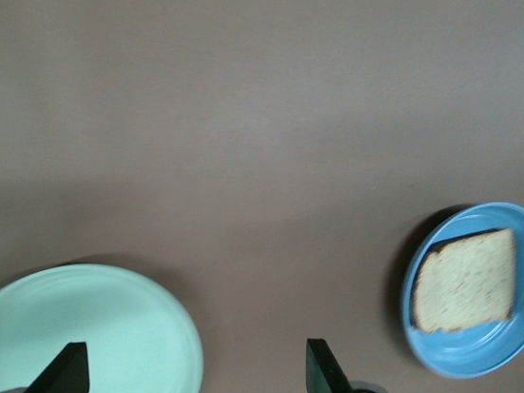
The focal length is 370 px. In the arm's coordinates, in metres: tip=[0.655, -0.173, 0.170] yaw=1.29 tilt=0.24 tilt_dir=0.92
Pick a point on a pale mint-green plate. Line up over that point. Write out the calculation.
Pale mint-green plate: at (140, 336)
Spot straight below the gripper: (168, 245)
Error right in the image ≈ -0.030 m
Error up in the image ≈ -0.079 m
Image right, in the arm's axes = (cos(yaw), sin(yaw)) = (cos(1.29), sin(1.29)) = (0.277, 0.961)
Image up, in the arm's axes = (-sin(yaw), cos(yaw)) = (-0.961, 0.277)
Move = error right × image right + error up × image up = -0.030 × (0.277, 0.961) + (-0.079) × (-0.961, 0.277) = (0.068, -0.051) m
Goal = tip + move = (0.655, -0.173) + (0.068, -0.051) = (0.723, -0.224) m
Length of the move = √(0.068² + (-0.051)²) = 0.085 m
Lined up before moving (within 0.02 m)? 0.085 ≥ 0.02, so no
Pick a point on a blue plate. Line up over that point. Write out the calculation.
Blue plate: at (468, 353)
Spot straight below the gripper: (168, 245)
Error right in the image ≈ 0.333 m
Error up in the image ≈ -0.152 m
Image right, in the arm's axes = (cos(yaw), sin(yaw)) = (cos(1.29), sin(1.29)) = (0.277, 0.961)
Image up, in the arm's axes = (-sin(yaw), cos(yaw)) = (-0.961, 0.277)
Move = error right × image right + error up × image up = 0.333 × (0.277, 0.961) + (-0.152) × (-0.961, 0.277) = (0.238, 0.278) m
Goal = tip + move = (0.655, -0.173) + (0.238, 0.278) = (0.893, 0.105) m
Length of the move = √(0.238² + 0.278²) = 0.366 m
Lined up before moving (within 0.02 m)? 0.366 ≥ 0.02, so no
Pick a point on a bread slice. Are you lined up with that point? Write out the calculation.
Bread slice: at (465, 277)
Spot straight below the gripper: (168, 245)
Error right in the image ≈ 0.322 m
Error up in the image ≈ -0.059 m
Image right, in the arm's axes = (cos(yaw), sin(yaw)) = (cos(1.29), sin(1.29)) = (0.277, 0.961)
Image up, in the arm's axes = (-sin(yaw), cos(yaw)) = (-0.961, 0.277)
Move = error right × image right + error up × image up = 0.322 × (0.277, 0.961) + (-0.059) × (-0.961, 0.277) = (0.146, 0.293) m
Goal = tip + move = (0.655, -0.173) + (0.146, 0.293) = (0.801, 0.120) m
Length of the move = √(0.146² + 0.293²) = 0.327 m
Lined up (within 0.02 m)? 0.327 ≥ 0.02, so no
